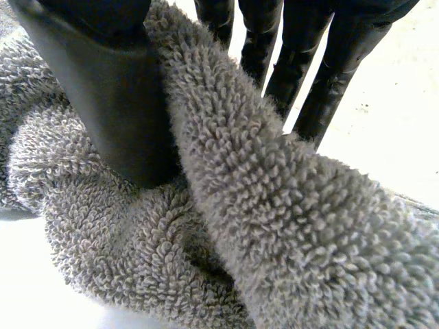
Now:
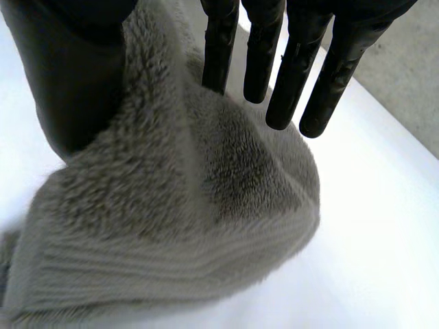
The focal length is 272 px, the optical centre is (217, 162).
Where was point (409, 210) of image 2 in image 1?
out of view
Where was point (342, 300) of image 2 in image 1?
out of view
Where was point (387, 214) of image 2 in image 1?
out of view
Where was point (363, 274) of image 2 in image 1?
out of view
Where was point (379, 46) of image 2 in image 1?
[364, 106]
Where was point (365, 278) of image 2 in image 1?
out of view
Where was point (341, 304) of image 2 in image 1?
out of view
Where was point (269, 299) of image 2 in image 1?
out of view
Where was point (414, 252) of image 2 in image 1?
out of view
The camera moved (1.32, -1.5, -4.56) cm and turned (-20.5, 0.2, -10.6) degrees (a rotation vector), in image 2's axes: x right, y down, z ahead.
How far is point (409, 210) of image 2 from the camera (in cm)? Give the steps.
In image 1: out of view, so can't triangulate
Estimated depth: about 36.8 cm
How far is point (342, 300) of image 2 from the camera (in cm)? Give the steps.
In image 1: out of view, so can't triangulate
Estimated depth: about 21.1 cm
